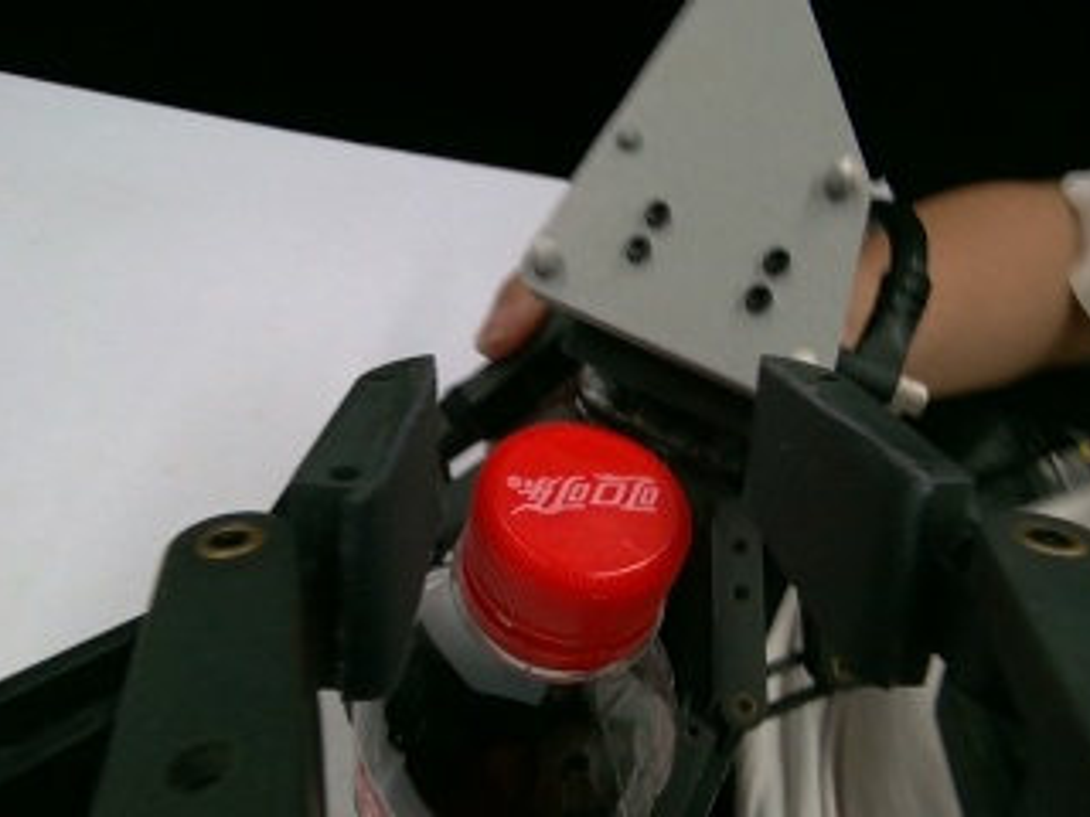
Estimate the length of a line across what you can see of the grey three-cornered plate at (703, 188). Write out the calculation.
Real span ~ 5.8 cm
Opposite edges: (611, 123), (862, 237)
Span in pixels = sqrt((862 - 611)**2 + (237 - 123)**2) = 276 px
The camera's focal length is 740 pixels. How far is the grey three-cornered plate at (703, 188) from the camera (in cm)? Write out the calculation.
Distance from the camera = focal length * real span / span in pixels = 740 * 5.8 / 276 = 15.6 cm
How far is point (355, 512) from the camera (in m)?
0.075
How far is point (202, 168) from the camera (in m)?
0.460
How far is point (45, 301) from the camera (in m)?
0.365
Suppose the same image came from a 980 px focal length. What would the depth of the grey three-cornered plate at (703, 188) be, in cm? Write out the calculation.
Distance from the camera = focal length * real span / span in pixels = 980 * 5.8 / 276 = 20.6 cm
